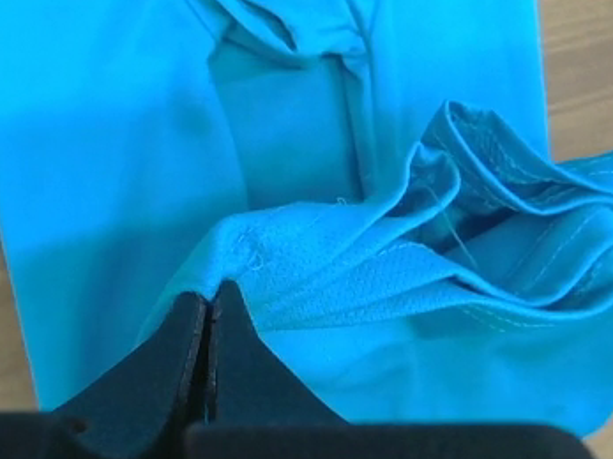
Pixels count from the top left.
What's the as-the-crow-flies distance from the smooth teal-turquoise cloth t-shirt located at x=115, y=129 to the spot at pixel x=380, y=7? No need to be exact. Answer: 0.12 metres
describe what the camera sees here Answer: A dark gripper at the bottom edge is at a fold of a bright blue garment, which is partly bunched up on a wood-look surface.
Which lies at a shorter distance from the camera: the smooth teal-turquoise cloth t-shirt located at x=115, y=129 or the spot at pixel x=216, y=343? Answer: the spot at pixel x=216, y=343
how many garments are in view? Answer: There looks to be just one.
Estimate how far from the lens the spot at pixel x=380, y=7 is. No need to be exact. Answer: 0.27 metres
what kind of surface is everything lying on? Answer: a brown wood-grain surface
